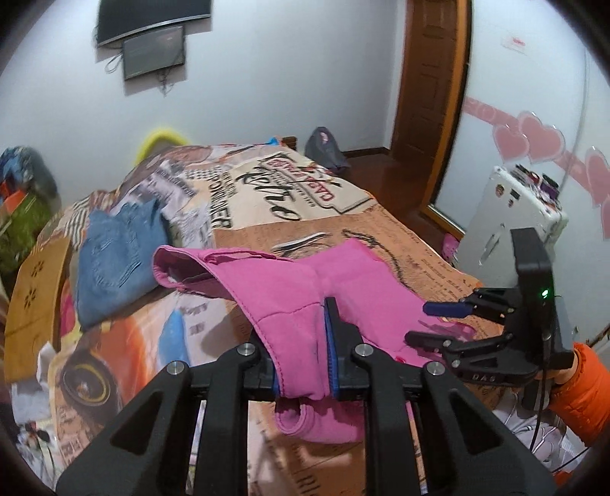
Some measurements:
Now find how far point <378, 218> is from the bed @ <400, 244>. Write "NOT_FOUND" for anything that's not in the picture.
Looks like 9.9 cm.
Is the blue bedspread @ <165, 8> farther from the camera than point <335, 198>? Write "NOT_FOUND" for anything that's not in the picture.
NOT_FOUND
